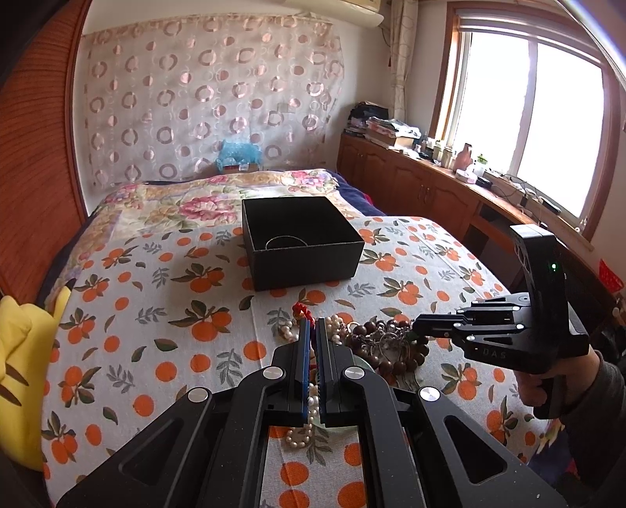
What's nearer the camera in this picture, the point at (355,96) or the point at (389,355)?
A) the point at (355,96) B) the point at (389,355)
B) the point at (389,355)
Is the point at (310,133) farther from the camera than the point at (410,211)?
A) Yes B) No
A) Yes
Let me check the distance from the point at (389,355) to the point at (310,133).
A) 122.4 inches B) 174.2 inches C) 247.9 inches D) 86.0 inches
D) 86.0 inches
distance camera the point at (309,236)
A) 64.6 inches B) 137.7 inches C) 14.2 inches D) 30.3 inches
C) 14.2 inches
